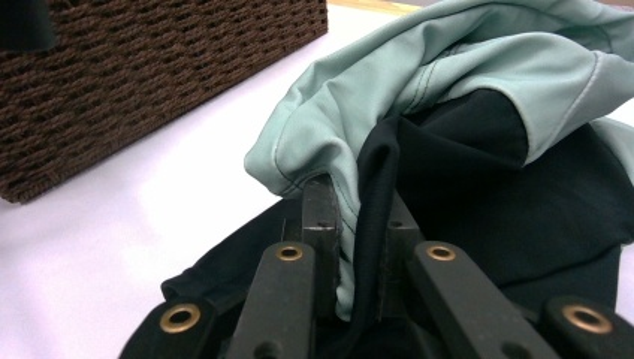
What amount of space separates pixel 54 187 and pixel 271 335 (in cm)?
30.6

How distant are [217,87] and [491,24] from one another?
0.27 m

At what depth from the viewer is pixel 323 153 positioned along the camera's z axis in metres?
0.09

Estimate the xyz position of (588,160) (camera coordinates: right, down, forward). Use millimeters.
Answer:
(154, -10, 182)

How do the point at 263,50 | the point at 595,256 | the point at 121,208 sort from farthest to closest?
the point at 263,50, the point at 121,208, the point at 595,256

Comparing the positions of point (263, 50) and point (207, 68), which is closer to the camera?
point (207, 68)

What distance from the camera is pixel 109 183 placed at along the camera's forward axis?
0.27 meters

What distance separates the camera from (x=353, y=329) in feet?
0.26

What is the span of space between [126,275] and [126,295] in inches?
0.55

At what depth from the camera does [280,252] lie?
0.07 metres

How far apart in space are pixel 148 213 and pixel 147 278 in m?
0.06

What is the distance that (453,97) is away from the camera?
0.370 ft

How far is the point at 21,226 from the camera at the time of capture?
0.793 ft

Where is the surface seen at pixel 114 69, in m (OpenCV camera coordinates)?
(-0.164, -0.089, 0.261)

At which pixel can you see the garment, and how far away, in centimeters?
(449, 90), 11.3 centimeters

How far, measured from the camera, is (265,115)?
0.998ft

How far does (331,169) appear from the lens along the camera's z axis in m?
0.10

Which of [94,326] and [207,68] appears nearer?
[94,326]
